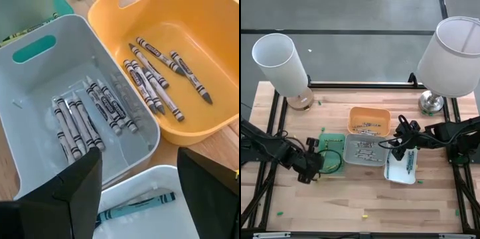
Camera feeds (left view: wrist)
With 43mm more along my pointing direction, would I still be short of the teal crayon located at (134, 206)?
Yes
